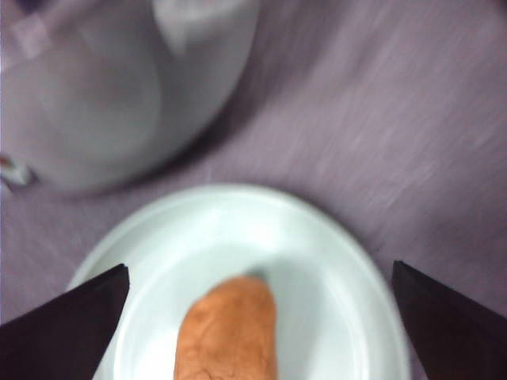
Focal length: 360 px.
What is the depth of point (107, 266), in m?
0.226
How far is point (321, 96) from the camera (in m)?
0.273
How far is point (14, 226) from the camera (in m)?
0.261
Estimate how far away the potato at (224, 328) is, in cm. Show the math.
Real span ≈ 4.9 cm
Endpoints: (181, 328), (274, 328)
Span in the image = 274 - 181 = 93 px
Distance from the camera = focal length · real span / span in the image = 360 · 4.9 / 93 = 19.0 cm
